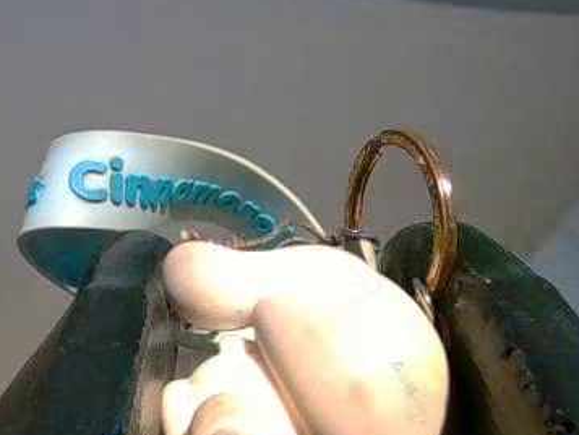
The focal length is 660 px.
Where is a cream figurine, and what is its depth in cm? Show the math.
Pixel: (326, 380)
Edges: (165, 425), (440, 432)
Span in the image = sqrt((440 - 165)^2 + (432 - 425)^2) = 275 px
Physical span ≈ 3.0 cm
Depth = focal length * physical span / span in the image = 660 * 3.0 / 275 = 7.2 cm
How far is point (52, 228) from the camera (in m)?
0.109
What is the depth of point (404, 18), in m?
0.470
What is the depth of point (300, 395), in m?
0.071
